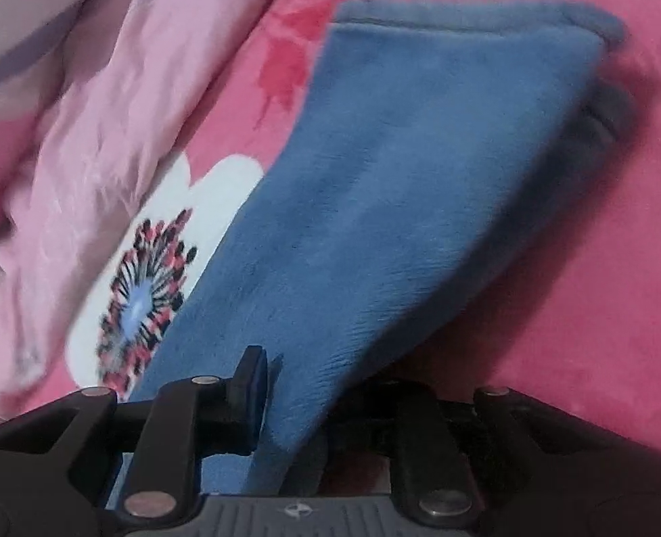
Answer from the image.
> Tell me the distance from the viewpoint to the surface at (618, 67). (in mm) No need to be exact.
~111 mm
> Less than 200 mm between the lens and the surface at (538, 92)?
yes
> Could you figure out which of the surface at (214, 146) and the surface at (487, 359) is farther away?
the surface at (214, 146)
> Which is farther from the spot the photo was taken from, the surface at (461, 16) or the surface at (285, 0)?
the surface at (285, 0)
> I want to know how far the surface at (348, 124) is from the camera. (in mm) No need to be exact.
~173 mm
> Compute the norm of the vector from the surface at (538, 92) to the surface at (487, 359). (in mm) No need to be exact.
~61 mm
